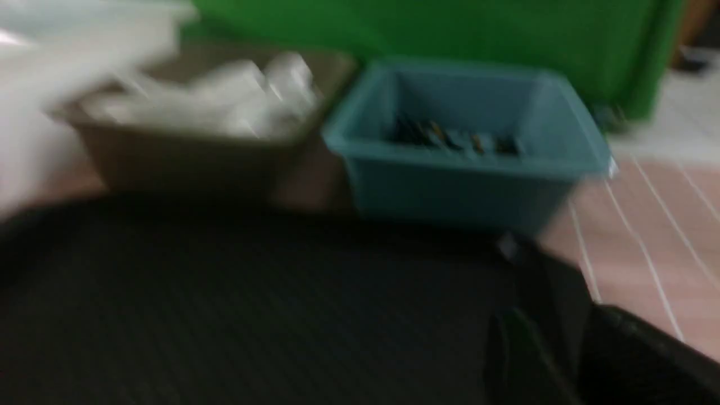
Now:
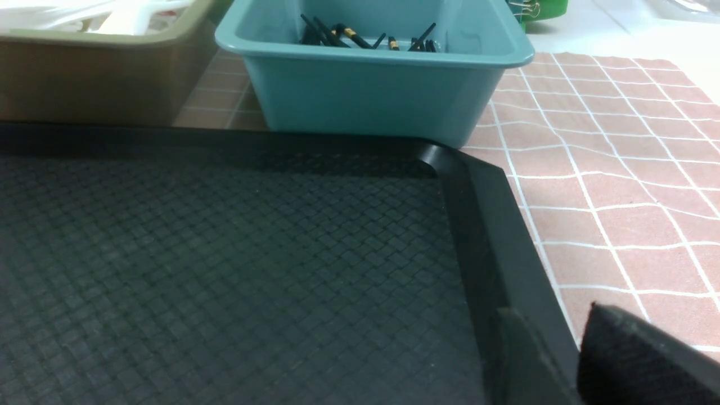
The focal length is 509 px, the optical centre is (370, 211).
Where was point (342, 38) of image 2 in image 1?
[429, 134]
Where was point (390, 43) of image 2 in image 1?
[472, 136]
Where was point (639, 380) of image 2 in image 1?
on the gripper
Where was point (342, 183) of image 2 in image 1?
[421, 267]
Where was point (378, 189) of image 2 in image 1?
[454, 275]
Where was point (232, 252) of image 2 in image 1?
[318, 322]
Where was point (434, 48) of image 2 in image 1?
[516, 148]
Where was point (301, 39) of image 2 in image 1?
[394, 138]
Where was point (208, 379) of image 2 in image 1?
out of view
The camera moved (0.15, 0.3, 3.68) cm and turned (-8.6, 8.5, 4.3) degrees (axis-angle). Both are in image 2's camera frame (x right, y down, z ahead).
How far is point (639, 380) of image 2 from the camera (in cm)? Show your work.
Match in image 1: it moves with the camera, so can't triangulate
Estimated depth ≈ 8.8 cm
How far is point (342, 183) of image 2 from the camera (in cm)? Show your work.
Match in image 1: (421, 267)
Lens distortion: small
With the camera's turn undone = (421, 267) rotated by (8.6, -8.5, -4.3) degrees = (346, 189)
Disparity in y = 189 - 183 = 6 px, too small to triangulate
Estimated depth ≈ 37.6 cm
